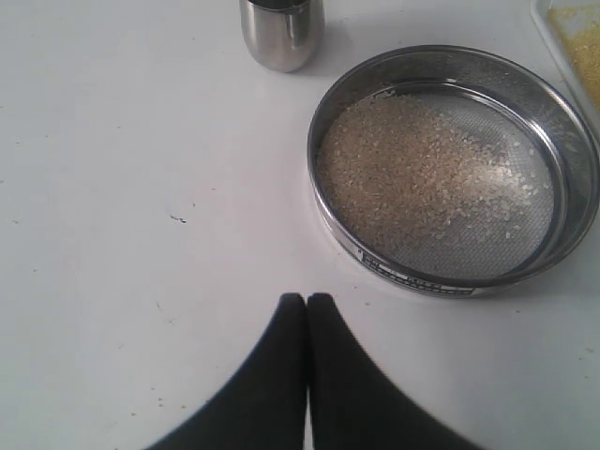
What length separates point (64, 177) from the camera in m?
0.386

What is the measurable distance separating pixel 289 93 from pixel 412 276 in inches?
8.24

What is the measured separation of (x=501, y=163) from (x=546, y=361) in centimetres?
15.6

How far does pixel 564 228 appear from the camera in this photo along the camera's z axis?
13.65 inches

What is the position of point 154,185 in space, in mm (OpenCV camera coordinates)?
(-119, -16, 381)

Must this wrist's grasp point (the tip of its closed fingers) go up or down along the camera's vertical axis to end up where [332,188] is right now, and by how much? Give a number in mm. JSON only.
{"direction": "up", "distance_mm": 44}

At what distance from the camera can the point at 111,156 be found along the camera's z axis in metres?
0.396

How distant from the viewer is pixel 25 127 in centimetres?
41.2

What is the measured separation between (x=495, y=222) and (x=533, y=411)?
0.132 meters

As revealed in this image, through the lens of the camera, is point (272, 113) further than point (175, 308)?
Yes

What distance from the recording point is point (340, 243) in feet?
1.131

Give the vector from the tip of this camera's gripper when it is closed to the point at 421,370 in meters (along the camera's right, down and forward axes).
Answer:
(0.080, 0.079, 0.189)

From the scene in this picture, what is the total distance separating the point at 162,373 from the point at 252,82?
0.853 ft

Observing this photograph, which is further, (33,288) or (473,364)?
(33,288)

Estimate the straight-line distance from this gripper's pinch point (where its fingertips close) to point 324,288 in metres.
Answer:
0.221

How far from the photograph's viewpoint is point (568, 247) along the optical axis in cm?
30.7

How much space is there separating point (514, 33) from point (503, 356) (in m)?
0.310

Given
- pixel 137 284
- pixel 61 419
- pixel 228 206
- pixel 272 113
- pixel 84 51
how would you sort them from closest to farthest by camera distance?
pixel 61 419 → pixel 137 284 → pixel 228 206 → pixel 272 113 → pixel 84 51

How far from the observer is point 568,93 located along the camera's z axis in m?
0.415

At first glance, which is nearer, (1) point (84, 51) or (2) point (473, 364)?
(2) point (473, 364)

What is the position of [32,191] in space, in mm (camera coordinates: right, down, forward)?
(-217, -10, 381)

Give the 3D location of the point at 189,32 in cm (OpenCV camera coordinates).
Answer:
(-10.8, -17.1, 46.3)

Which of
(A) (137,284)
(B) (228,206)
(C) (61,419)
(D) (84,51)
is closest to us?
(C) (61,419)

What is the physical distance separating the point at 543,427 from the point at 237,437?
0.988 feet

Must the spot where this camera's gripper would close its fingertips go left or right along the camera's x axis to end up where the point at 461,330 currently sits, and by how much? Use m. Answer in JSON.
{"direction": "right", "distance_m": 0.111}

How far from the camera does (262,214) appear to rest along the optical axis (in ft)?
1.201

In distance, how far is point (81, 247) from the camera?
35.7cm
